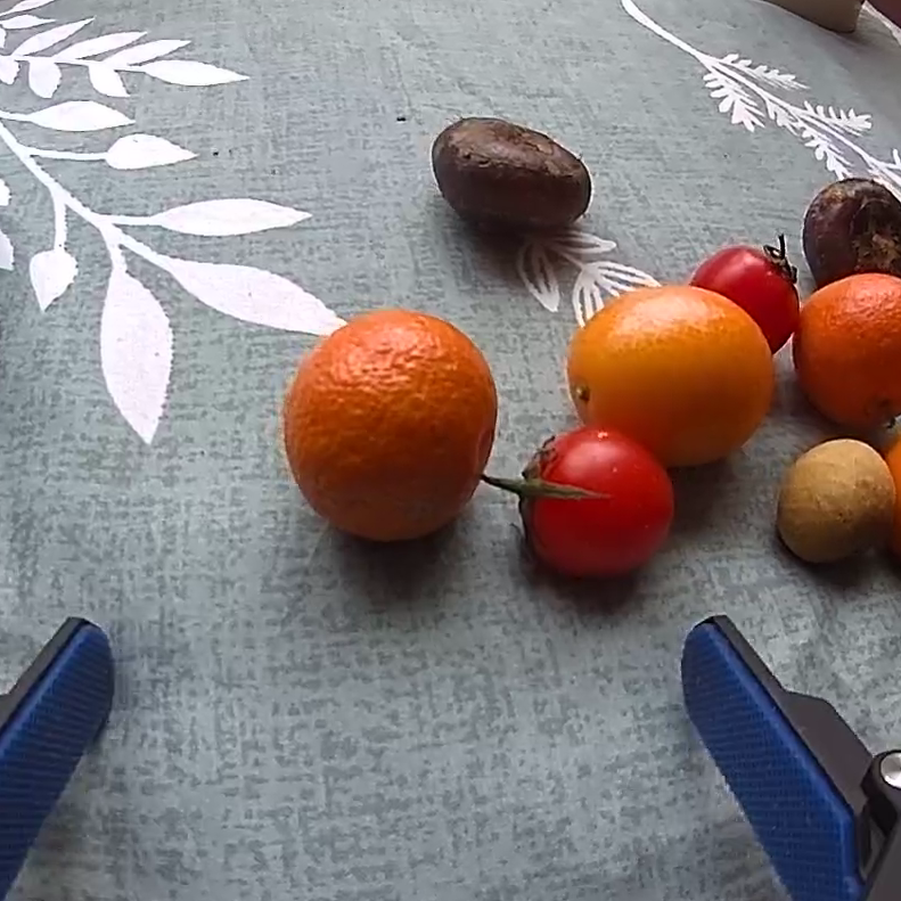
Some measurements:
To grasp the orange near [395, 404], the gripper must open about 3.5 cm.
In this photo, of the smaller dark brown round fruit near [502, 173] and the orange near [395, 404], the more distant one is the smaller dark brown round fruit.
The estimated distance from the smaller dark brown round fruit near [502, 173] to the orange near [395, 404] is 8.4 cm.
